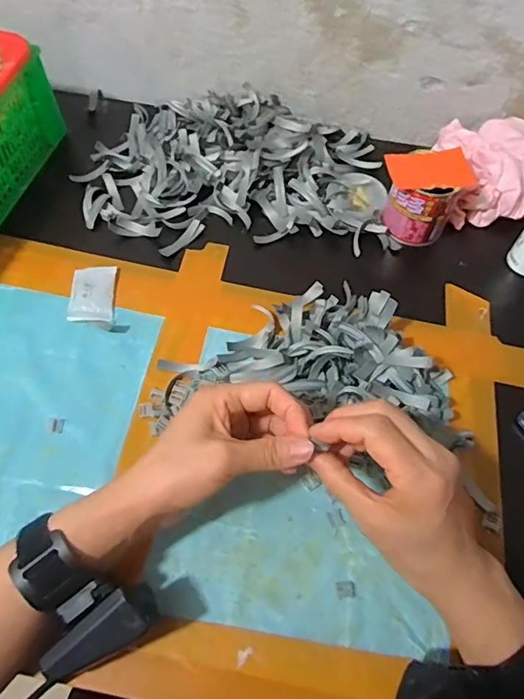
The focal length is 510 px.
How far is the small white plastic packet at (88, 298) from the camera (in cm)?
48.1
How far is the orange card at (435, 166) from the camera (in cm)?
49.6
